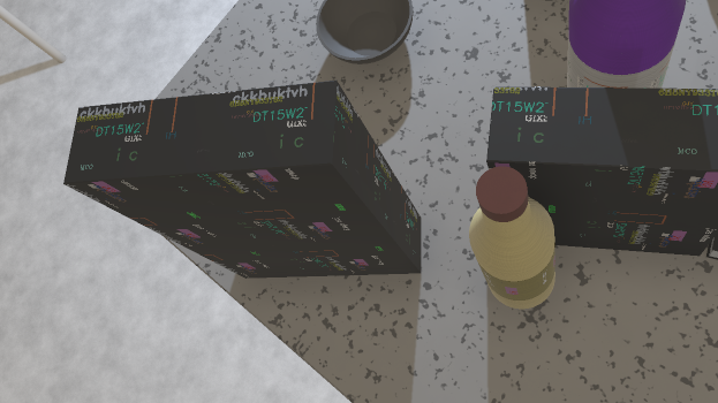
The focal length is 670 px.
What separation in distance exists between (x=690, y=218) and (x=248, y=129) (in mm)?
322

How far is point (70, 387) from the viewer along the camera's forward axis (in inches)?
65.86

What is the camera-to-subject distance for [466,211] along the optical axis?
642mm

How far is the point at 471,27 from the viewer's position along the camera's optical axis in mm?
704

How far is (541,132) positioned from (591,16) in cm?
9.0

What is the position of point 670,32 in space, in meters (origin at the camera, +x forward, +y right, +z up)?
(0.450, 0.209, 0.114)

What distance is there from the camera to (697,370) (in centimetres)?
54.7

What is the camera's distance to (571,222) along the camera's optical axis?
21.21 inches

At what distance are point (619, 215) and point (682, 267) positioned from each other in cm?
11.6

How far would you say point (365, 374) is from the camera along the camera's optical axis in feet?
2.026

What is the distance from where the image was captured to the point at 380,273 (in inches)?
25.16

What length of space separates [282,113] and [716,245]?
1.242 ft

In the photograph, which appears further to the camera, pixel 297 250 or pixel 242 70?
pixel 242 70

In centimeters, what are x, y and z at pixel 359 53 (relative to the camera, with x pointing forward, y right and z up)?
(72.7, 0.0, 16.0)

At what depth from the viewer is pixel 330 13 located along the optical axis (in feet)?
2.396

